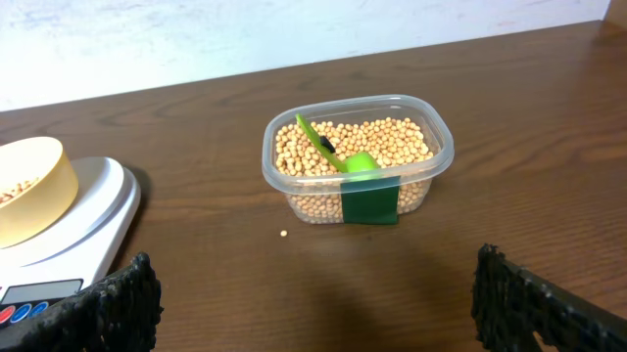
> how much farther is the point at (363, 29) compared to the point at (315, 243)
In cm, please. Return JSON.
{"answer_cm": 28.1}
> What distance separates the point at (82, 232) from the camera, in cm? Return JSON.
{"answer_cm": 28.6}
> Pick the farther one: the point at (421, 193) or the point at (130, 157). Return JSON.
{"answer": "point at (130, 157)"}
